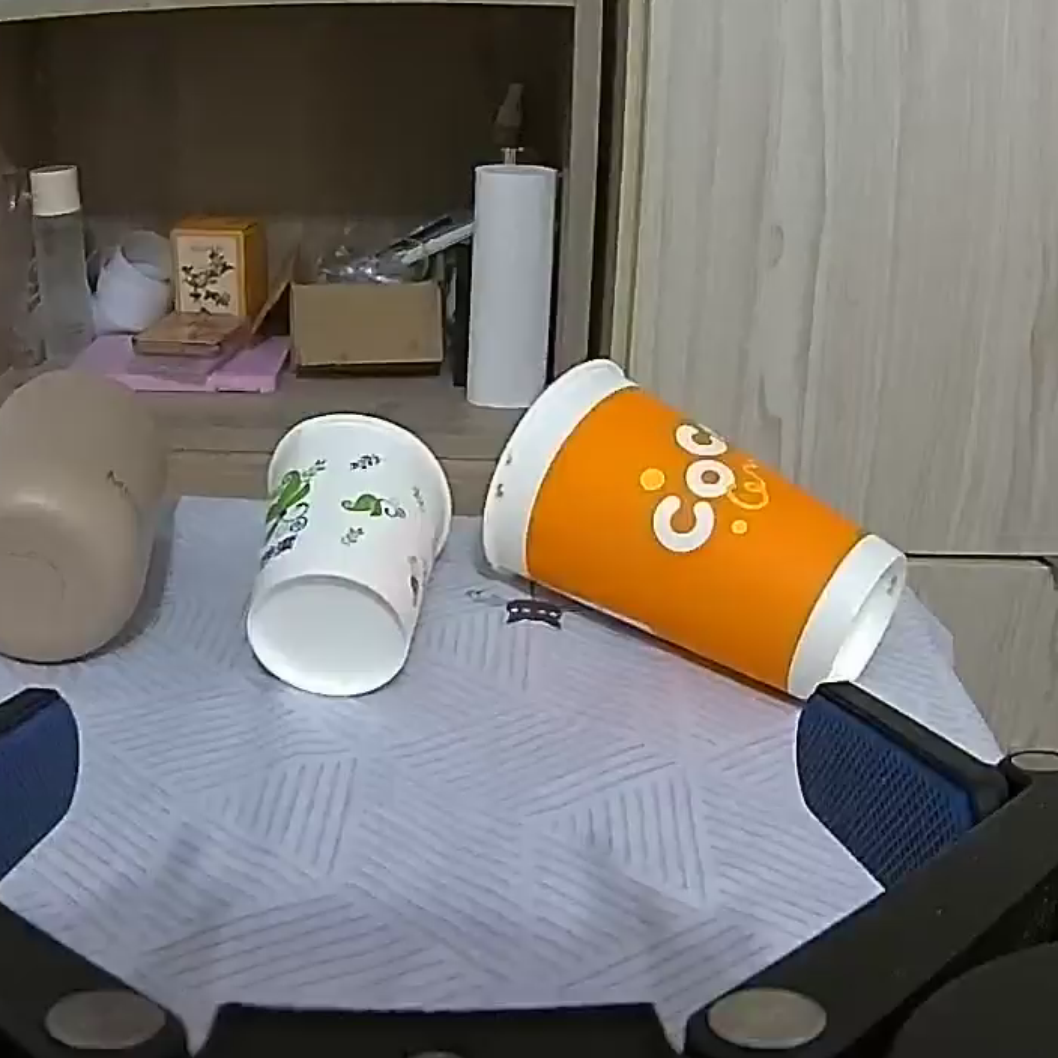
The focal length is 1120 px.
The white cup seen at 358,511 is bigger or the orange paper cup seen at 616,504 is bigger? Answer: the orange paper cup
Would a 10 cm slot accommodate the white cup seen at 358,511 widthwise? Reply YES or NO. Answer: YES
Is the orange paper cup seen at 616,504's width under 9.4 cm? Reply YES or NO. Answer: YES
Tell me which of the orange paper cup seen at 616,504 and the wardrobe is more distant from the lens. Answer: the wardrobe
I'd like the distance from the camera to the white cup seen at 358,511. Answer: 36.3 cm
